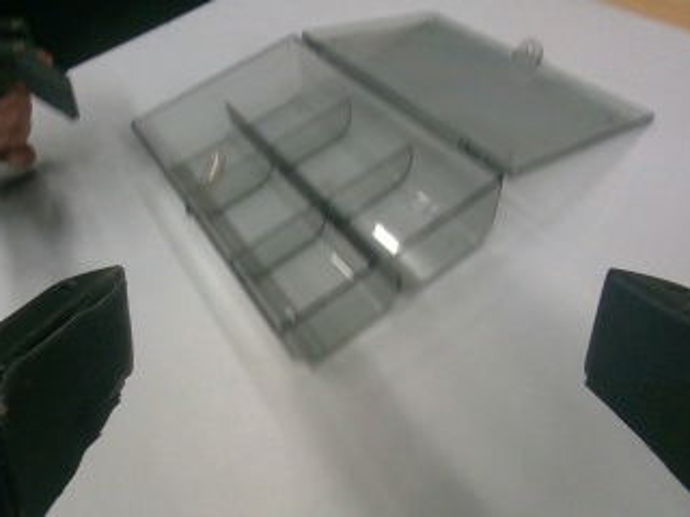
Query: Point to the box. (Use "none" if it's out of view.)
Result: (328, 205)
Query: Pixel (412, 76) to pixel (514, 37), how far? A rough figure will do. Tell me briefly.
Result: Measured in 3D, the distance from pixel (412, 76) to pixel (514, 37) is 8 centimeters.
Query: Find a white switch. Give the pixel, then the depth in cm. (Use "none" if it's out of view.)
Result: none
